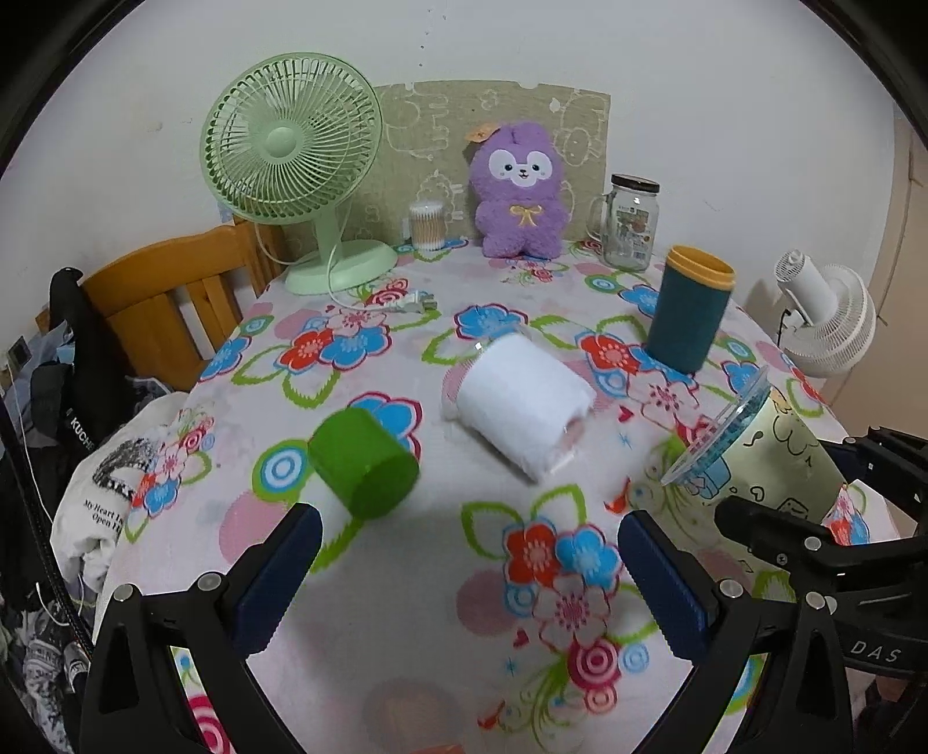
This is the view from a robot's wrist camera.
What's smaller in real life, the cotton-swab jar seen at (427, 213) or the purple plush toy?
cotton-swab jar
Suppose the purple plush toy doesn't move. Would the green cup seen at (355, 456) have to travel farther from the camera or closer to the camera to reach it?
farther
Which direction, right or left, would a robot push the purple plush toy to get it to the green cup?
left
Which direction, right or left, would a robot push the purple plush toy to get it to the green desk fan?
left
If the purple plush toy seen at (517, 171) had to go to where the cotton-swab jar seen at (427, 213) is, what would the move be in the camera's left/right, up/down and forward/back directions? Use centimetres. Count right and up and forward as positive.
[-13.2, -3.4, +6.8]
